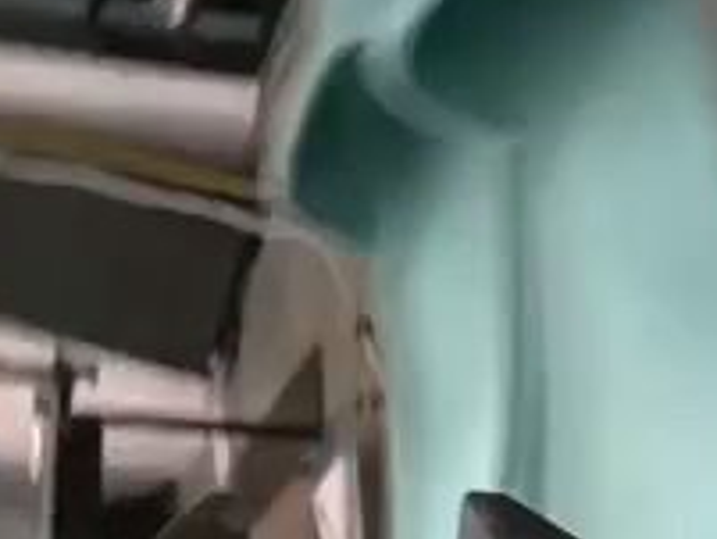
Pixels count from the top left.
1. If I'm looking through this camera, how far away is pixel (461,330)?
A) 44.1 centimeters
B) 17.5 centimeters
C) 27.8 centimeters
C) 27.8 centimeters
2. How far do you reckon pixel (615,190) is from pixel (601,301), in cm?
2.1 centimeters
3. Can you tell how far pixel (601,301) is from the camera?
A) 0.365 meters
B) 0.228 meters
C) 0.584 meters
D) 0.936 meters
B) 0.228 meters
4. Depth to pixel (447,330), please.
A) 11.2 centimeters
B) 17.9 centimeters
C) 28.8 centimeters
C) 28.8 centimeters
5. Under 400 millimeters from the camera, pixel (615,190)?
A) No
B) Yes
B) Yes
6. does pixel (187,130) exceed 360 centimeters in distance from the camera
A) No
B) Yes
B) Yes
